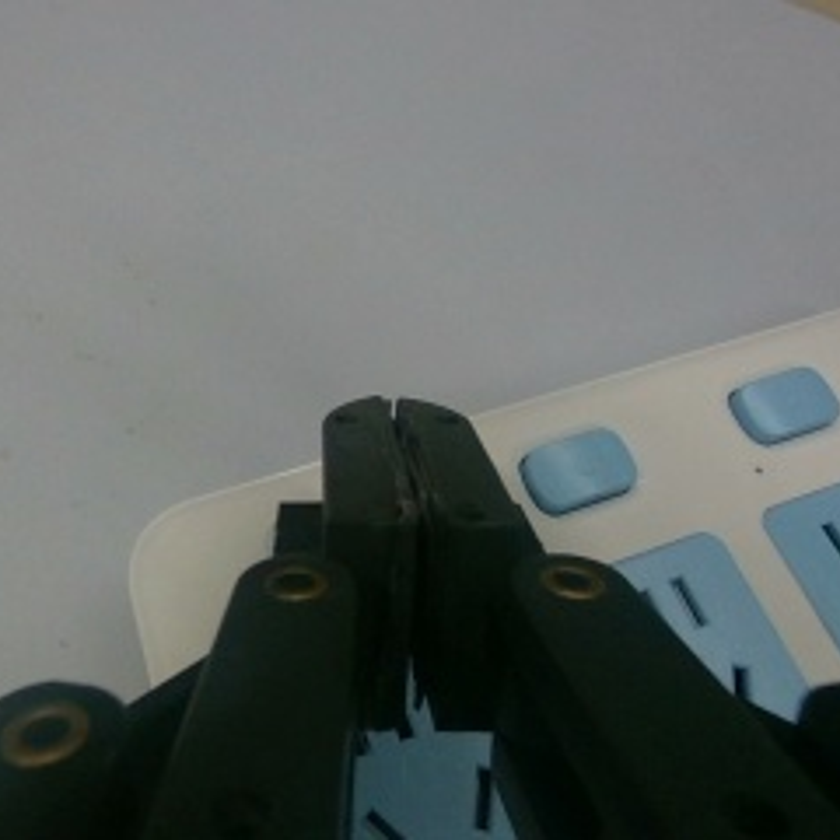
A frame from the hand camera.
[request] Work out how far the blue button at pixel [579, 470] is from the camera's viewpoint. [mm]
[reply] 124 mm.
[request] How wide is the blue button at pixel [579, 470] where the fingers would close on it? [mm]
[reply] 12 mm.
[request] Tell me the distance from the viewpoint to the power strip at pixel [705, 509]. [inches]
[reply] 4.9 in.
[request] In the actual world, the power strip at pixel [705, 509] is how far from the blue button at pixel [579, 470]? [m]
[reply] 0.022 m.
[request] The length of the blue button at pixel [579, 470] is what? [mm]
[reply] 18 mm.
